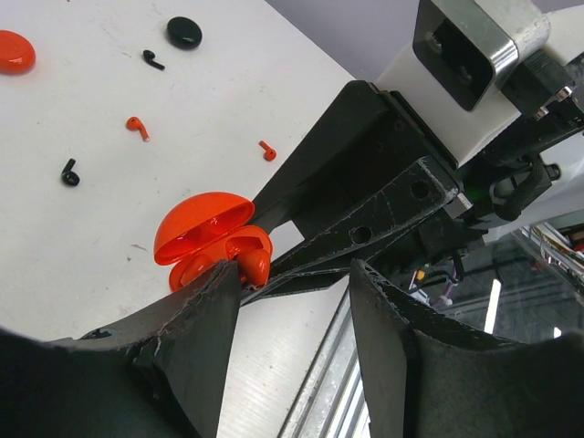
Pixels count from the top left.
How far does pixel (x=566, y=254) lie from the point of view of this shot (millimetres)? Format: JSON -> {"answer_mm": 744}
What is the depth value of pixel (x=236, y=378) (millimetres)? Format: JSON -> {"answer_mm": 372}
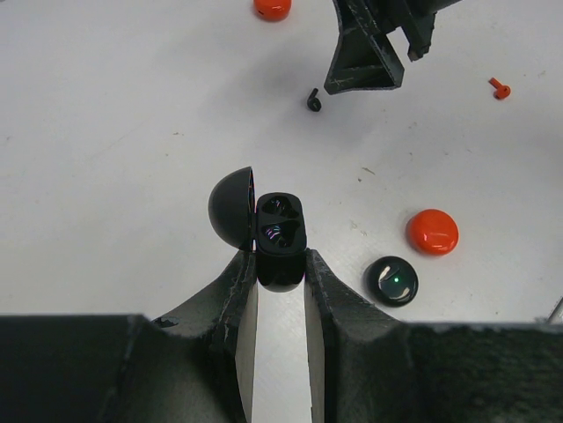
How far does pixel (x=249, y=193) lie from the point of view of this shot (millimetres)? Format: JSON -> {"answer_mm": 136}
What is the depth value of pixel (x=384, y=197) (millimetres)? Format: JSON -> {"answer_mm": 373}
